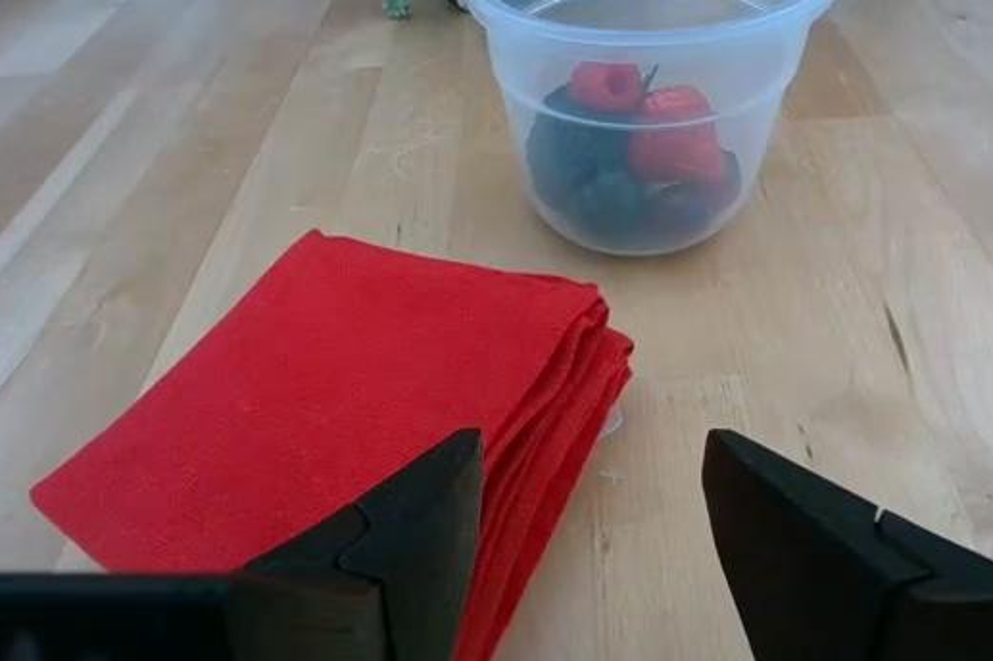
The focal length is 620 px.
1. Relative to my fingertips, how far to the side is the folded red cloth seen at (337, 427) in centimetres? Reply in plain English.
My estimate is 5.8 cm to the left.
2. Advance the TCP 8 cm along its approach direction: would it remain short of the folded red cloth seen at (337, 427)?
no
